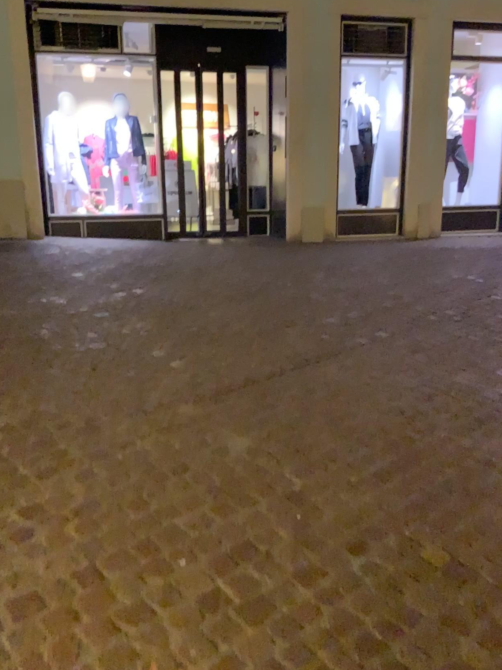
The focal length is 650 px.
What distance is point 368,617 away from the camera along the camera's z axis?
75.0 inches

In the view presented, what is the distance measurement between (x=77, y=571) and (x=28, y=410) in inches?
46.2

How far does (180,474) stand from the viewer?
2570 mm

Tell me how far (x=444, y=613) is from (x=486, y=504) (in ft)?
2.21

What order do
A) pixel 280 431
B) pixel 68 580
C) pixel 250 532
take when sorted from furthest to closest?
pixel 280 431 → pixel 250 532 → pixel 68 580

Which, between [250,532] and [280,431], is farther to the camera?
[280,431]

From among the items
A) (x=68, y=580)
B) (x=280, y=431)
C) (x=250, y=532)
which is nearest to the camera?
(x=68, y=580)

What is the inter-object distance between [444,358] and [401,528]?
1.79 meters

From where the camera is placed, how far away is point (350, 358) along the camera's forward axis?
3.84m

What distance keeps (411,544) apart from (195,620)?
2.65ft

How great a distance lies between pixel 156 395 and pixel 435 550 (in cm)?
158

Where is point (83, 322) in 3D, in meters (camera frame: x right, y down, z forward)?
(-1.09, -0.08, 4.22)

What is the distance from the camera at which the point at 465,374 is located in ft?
12.2

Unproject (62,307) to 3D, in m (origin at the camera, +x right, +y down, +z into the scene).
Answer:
(-1.31, -0.19, 4.49)

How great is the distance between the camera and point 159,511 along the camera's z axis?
232 centimetres

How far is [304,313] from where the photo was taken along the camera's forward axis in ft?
15.1

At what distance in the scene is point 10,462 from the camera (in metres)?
2.57

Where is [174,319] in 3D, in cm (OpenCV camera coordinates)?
(-52, -10, 438)

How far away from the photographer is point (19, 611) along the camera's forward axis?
184 cm

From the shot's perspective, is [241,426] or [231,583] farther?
[241,426]

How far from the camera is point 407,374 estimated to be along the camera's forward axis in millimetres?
3659

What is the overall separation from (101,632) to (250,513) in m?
0.71
